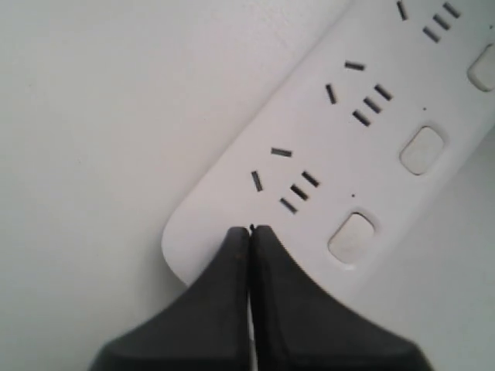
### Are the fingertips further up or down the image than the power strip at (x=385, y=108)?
Down.

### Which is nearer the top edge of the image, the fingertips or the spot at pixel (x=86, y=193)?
The spot at pixel (x=86, y=193).

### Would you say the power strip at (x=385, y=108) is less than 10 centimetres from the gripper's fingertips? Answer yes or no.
Yes.

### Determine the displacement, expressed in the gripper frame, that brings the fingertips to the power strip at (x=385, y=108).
4.8 centimetres to the right / 4.4 centimetres up / 3.5 centimetres forward.

